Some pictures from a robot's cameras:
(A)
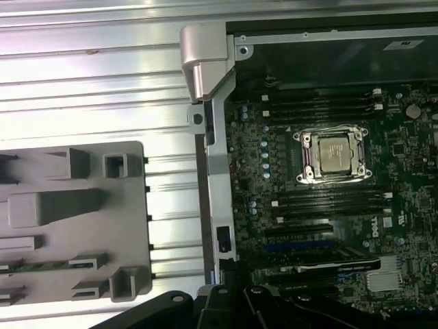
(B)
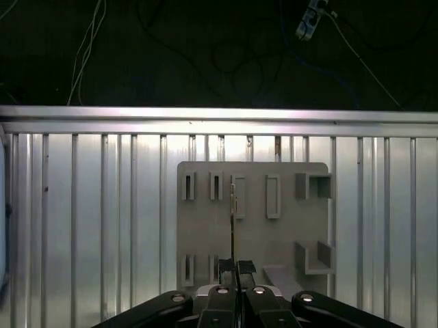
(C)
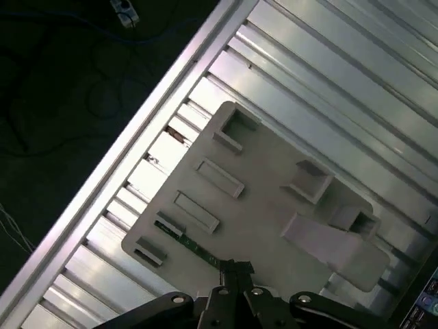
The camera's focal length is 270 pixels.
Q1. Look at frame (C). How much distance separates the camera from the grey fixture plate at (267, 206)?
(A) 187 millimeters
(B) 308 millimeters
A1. B

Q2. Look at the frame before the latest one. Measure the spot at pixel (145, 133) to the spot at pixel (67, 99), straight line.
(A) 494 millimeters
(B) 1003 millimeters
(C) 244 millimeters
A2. B

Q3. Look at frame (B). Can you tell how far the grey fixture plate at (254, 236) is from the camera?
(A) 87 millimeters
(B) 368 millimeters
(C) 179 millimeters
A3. B

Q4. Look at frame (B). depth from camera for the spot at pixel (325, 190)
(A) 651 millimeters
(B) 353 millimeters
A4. B

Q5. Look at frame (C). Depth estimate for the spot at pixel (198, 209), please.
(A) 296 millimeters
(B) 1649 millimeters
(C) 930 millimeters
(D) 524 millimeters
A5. A

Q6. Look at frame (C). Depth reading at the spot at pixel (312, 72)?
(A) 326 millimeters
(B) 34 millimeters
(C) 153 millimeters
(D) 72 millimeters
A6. A

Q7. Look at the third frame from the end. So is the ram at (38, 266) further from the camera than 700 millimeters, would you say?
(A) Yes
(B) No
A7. B

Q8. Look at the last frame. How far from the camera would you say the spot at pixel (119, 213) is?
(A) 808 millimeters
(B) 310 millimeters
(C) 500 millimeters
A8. B

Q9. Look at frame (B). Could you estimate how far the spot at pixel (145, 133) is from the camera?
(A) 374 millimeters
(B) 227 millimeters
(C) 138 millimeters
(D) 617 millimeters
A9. A

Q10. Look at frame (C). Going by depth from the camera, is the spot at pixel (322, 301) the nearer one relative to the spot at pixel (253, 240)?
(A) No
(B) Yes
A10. B

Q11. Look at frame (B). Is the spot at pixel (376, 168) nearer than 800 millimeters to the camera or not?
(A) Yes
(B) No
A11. A

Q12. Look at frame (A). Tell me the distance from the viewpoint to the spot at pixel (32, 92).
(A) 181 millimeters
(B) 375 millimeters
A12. B

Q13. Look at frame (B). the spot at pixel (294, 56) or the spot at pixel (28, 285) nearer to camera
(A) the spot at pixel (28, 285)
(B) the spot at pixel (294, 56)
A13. A

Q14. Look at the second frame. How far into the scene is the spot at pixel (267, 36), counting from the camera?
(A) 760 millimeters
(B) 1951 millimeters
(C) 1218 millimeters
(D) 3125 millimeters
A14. C

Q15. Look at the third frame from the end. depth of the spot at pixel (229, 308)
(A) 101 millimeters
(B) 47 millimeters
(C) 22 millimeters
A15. A

